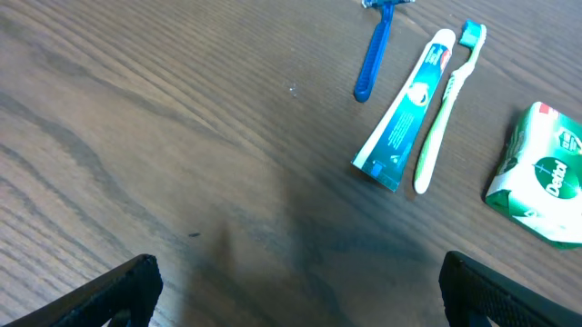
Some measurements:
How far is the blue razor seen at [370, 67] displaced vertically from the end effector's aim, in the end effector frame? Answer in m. Looking through the wrist camera, the vertical separation between the gripper's forward line and the blue razor seen at [370, 67] is 0.039 meters up.
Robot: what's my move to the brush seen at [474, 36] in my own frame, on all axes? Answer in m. Along the gripper's own axes, the brush seen at [474, 36] is offset from the fingertips by 0.156 meters right, 0.060 meters up and 0.205 meters forward.
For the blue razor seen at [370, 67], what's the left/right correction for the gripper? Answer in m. In the left-right direction, the blue razor seen at [370, 67] is displaced from the claw by 0.059 meters right.
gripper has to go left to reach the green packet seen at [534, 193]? No
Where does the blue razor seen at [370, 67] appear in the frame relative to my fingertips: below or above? In the frame, the blue razor seen at [370, 67] is above the fingertips.
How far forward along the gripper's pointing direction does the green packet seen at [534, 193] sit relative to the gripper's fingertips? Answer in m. Moving straight along its axis, the tool tip reaches the level of the green packet seen at [534, 193] after 0.078 meters.
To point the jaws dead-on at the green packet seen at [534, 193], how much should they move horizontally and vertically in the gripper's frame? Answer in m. The alignment correction needed for the green packet seen at [534, 193] in the tool frame is 0.144 meters right and 0.020 meters down.
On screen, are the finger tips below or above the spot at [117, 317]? In the picture, the finger tips are above the spot at [117, 317].
